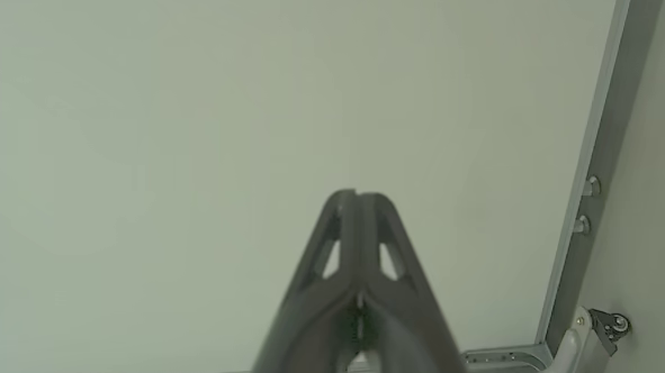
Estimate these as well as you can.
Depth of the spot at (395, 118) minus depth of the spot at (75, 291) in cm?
-16.3

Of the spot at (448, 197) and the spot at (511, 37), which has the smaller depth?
spot at (511, 37)

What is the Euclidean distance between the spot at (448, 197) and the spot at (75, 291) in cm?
66.7

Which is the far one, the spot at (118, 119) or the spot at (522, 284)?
spot at (522, 284)

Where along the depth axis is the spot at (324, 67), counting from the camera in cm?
77.2

